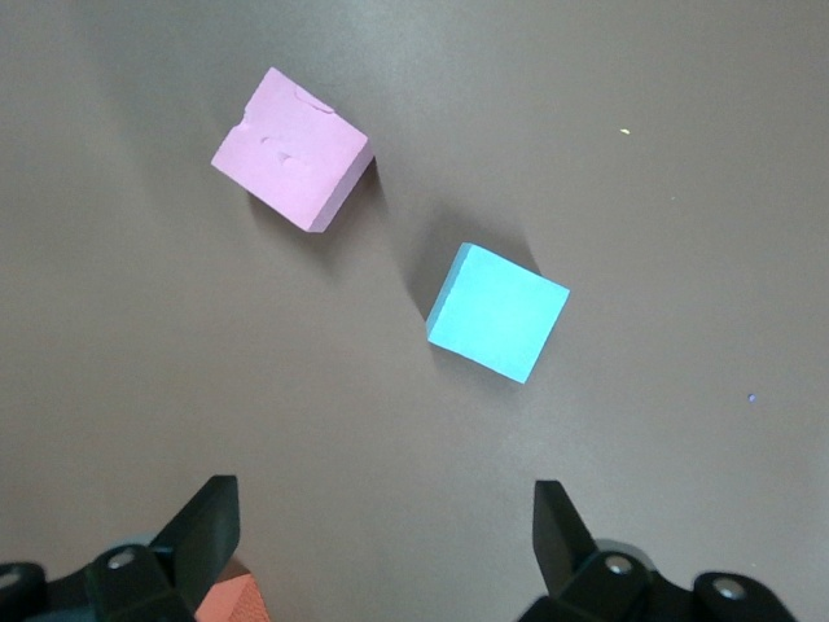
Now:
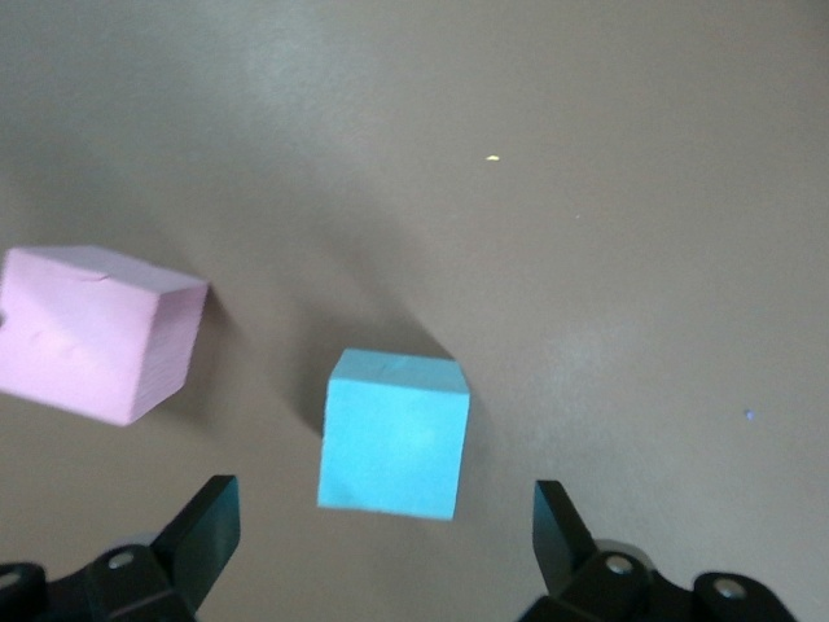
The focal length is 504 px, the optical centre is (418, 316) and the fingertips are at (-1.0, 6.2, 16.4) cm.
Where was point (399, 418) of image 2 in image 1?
[511, 292]
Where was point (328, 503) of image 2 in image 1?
[436, 341]
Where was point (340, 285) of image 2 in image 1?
[473, 192]
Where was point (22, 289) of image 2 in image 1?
[269, 99]
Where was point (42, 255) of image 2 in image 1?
[292, 80]
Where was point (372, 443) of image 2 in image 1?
[485, 305]
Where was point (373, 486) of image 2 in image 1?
[474, 339]
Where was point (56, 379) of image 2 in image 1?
[267, 177]
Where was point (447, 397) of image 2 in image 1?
[553, 287]
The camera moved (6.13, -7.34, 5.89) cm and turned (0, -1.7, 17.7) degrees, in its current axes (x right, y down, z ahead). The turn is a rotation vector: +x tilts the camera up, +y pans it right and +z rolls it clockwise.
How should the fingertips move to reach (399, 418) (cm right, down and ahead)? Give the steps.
Same point in image 1: (511, 292)
Lens distortion: small
With the camera's turn undone = (511, 292) rotated by (0, 1.7, -17.7) degrees = (515, 262)
Parallax in y = 262 - 418 = -156 px
Pixels from centre = 262 - 316 = -54 px
Depth = (focal length * move down - pixels from centre * move ahead) / parallax = (504 * (-7.34) - (-54) * 5.89) / (-156) = (-3699.36 - (-318.06)) / (-156) = -3381.3 / (-156) = 21.7 cm
Right of the camera = (x - centre x) * depth / focal length = (399 - 418) * 21.7 / 504 = -0.8 cm
Down from the camera = (y - centre y) * depth / focal length = (418 - 316) * 21.7 / 504 = 4.4 cm
Offset = (right, down, depth) - fingertips = (-0.8, 4.4, 21.7) - (-1.0, 6.2, 16.4) = (0.2, -1.8, 5.3) cm
Between the fingers? no
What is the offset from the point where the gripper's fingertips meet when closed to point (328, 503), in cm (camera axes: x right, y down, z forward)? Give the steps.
Same point in image 1: (436, 341)
Lens distortion: small
With the camera's turn undone = (436, 341) rotated by (0, 1.7, -17.7) degrees = (458, 332)
Parallax in y = 332 - 503 = -171 px
Pixels from centre = 332 - 316 = 16 px
Depth = (focal length * move down - pixels from centre * move ahead) / parallax = (504 * (-7.34) - 16 * 5.89) / (-171) = (-3699.36 - 94.24) / (-171) = -3793.6 / (-171) = 22.2 cm
Right of the camera = (x - centre x) * depth / focal length = (328 - 418) * 22.2 / 504 = -4.0 cm
Down from the camera = (y - centre y) * depth / focal length = (503 - 316) * 22.2 / 504 = 8.2 cm
Offset = (right, down, depth) - fingertips = (-4.0, 8.2, 22.2) - (-1.0, 6.2, 16.4) = (-3.0, 2.0, 5.8) cm
Between the fingers? no
